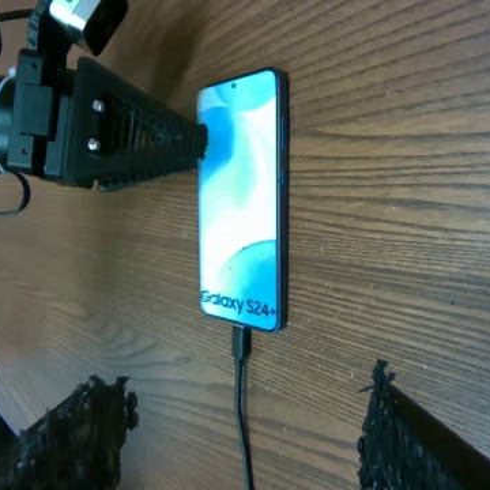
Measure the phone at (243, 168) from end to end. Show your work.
Real span ≈ 15.6 cm
Edge pixels: (242, 75), (245, 324)
Apparent span = √((245 - 242)² + (324 - 75)²) = 249 px
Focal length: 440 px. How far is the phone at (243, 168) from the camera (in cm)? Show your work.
Depth = focal length · real span / apparent span = 440 · 15.6 / 249 = 27.6 cm
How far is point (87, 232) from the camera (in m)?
0.469
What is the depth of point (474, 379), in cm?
19.2
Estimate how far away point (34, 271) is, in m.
0.598
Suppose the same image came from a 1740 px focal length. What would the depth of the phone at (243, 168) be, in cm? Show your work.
Depth = focal length · real span / apparent span = 1740 · 15.6 / 249 = 109.0 cm
